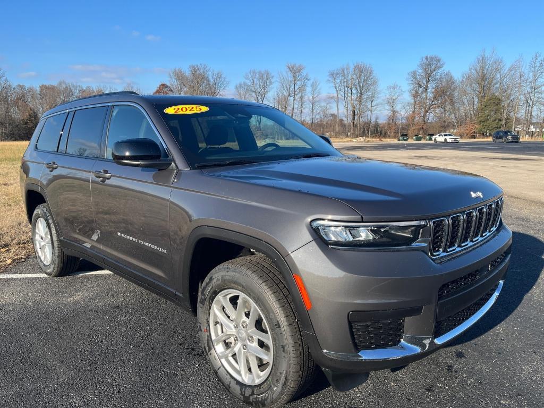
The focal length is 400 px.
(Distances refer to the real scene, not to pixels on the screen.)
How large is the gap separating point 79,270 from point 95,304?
1.16 m

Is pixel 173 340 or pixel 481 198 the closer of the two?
pixel 481 198

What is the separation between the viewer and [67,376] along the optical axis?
262 centimetres

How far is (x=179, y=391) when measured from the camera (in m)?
2.45

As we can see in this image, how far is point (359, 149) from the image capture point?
38.1 m

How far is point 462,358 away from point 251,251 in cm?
167

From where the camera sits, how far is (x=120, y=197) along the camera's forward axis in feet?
9.93

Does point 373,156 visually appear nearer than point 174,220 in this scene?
No

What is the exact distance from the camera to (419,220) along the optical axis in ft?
6.38

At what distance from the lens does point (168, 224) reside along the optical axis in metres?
2.63

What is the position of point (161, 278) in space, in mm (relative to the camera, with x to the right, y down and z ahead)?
(-785, 532, 2816)

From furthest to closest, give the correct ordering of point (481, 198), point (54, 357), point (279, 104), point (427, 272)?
point (279, 104) > point (54, 357) > point (481, 198) > point (427, 272)

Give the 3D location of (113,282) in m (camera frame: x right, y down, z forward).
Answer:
(-1.72, 0.85, 4.28)

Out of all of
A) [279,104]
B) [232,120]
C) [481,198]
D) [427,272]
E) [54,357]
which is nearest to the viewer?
[427,272]

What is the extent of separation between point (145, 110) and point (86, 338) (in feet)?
6.03

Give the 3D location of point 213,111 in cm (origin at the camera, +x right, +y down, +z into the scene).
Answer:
(-49, -78, 332)

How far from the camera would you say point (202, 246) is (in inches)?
99.2

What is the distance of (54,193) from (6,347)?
60.8 inches

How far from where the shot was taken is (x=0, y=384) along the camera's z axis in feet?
8.35

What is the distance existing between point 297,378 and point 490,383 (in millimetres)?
1339

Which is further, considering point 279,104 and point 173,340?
point 279,104

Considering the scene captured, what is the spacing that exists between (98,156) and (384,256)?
2656mm

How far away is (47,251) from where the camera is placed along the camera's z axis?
14.6 feet
